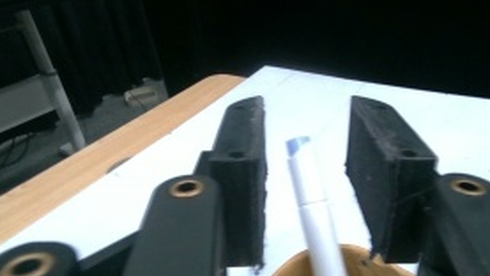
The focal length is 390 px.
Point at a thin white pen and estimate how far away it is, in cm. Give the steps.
Pixel: (329, 271)
Opposite edges: (310, 257), (339, 249)
Span in the image = √((339 − 310)² + (257 − 249)²) = 30 px
Actual span ≈ 1.2 cm
Depth = focal length × actual span ÷ span in the image = 390 × 1.2 ÷ 30 = 15.6 cm
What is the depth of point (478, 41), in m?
0.816
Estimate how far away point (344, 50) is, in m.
1.008
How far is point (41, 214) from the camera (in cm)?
32.6
